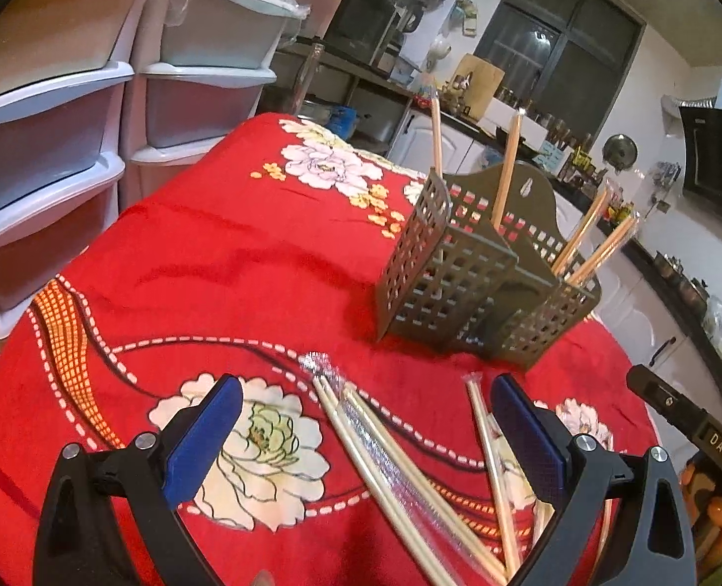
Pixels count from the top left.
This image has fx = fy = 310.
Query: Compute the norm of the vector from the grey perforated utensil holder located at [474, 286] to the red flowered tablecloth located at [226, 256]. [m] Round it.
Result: 0.20 m
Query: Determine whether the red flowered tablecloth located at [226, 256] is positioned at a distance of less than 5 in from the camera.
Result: no
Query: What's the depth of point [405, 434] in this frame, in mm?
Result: 179 mm
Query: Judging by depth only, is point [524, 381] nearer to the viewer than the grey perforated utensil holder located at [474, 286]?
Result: no
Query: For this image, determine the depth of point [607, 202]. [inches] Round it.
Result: 9 in
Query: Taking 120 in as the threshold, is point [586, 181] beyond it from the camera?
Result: no
